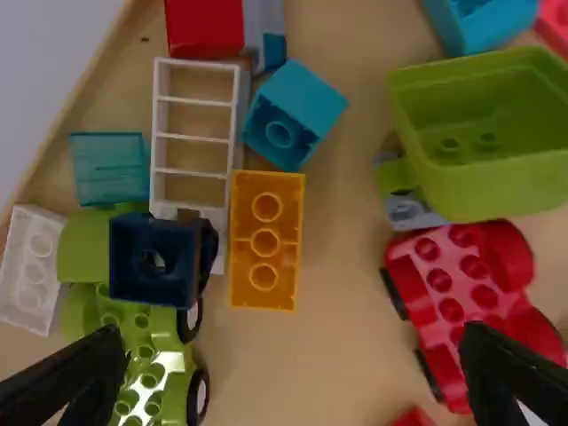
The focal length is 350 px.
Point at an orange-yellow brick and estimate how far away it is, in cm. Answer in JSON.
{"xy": [265, 283], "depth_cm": 16.1}
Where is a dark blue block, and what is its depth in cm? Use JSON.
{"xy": [151, 288], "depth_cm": 14.0}
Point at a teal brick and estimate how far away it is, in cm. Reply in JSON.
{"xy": [305, 98], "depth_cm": 14.5}
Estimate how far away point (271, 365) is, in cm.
19.7
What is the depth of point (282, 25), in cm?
15.2
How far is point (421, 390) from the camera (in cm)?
19.4
